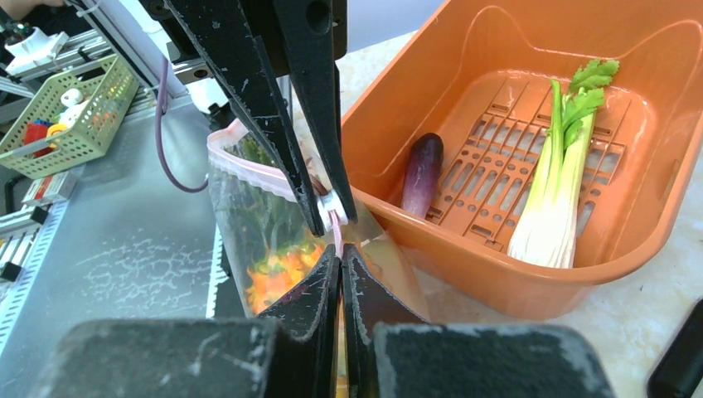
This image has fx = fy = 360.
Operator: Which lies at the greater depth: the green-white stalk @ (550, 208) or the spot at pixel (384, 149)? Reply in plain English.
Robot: Of the green-white stalk @ (550, 208) and the spot at pixel (384, 149), the camera is farther from the spot at pixel (384, 149).
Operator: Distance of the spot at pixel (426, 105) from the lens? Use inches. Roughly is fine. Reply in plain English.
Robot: The estimated depth of the spot at pixel (426, 105) from the camera is 19 inches.
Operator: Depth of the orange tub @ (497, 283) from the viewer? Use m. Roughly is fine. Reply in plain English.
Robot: From the lens, the orange tub @ (497, 283) is about 0.29 metres away.
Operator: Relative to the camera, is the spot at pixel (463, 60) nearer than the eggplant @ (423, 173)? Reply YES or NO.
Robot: NO
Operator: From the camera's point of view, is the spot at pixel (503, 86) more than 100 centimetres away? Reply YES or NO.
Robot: NO
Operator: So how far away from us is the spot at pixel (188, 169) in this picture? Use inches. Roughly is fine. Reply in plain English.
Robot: From the viewpoint of this photo, the spot at pixel (188, 169) is 26 inches away.
